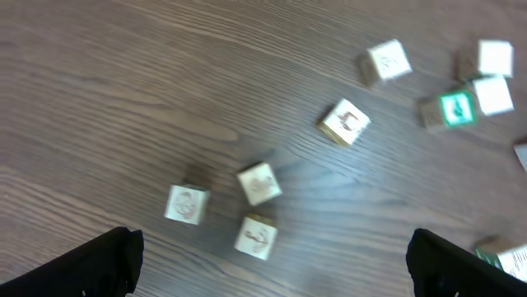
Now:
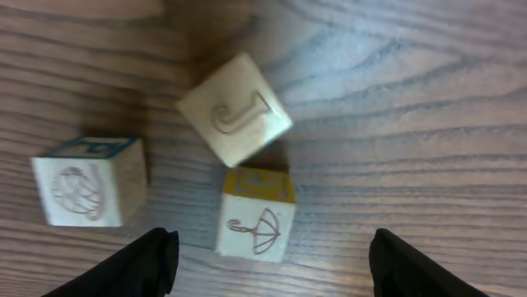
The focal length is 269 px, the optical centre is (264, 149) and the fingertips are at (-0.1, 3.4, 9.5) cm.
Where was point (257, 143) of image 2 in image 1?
[265, 196]
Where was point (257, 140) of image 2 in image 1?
[265, 195]
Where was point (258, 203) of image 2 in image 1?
[260, 224]
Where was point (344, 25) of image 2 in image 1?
[310, 160]
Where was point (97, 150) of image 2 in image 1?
[195, 188]
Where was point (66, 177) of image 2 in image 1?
[182, 196]
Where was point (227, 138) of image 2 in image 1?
[254, 192]
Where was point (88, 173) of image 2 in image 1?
[193, 196]
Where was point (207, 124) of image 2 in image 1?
[248, 185]
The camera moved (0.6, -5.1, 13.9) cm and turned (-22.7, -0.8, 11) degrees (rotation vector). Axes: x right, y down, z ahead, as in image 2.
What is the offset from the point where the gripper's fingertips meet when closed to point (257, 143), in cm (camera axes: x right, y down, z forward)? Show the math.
Same point in image 1: (265, 196)
Lens distortion: small
With the camera's turn undone = (265, 196) rotated by (22.7, 0.8, -11) degrees = (267, 87)
Shift in y = 87 − 143 = -56 px
Pixels from centre = 87 − 149 = -62 px
Depth = (focal length × move down − pixels from centre × move ahead) / shift = (269 × (-5.1) − (-62) × 13.9) / (-56) = (-1371.9 − (-861.8)) / (-56) = -510.1 / (-56) = 9.1 cm
Right of the camera = (x − centre x) × depth / focal length = (257 − 264) × 9.1 / 269 = -0.2 cm
Down from the camera = (y − centre y) × depth / focal length = (143 − 149) × 9.1 / 269 = -0.2 cm
From the fingertips = (right, down, depth) − fingertips = (-0.2, -0.2, 9.1) − (-0.1, 3.4, 9.5) = (-0.1, -3.6, -0.4) cm
Between the fingers? no
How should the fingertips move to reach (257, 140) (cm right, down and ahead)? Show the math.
Same point in image 1: (265, 195)
Lens distortion: small
With the camera's turn undone = (265, 195) rotated by (22.7, 0.8, -11) degrees = (267, 86)
Shift in y = 86 − 140 = -54 px
Pixels from centre = 86 − 149 = -63 px
Depth = (focal length × move down − pixels from centre × move ahead) / shift = (269 × (-5.1) − (-63) × 13.9) / (-54) = (-1371.9 − (-875.7)) / (-54) = -496.2 / (-54) = 9.2 cm
Right of the camera = (x − centre x) × depth / focal length = (257 − 264) × 9.2 / 269 = -0.2 cm
Down from the camera = (y − centre y) × depth / focal length = (140 − 149) × 9.2 / 269 = -0.3 cm
From the fingertips = (right, down, depth) − fingertips = (-0.2, -0.3, 9.2) − (-0.1, 3.4, 9.5) = (-0.1, -3.7, -0.3) cm
Between the fingers? no
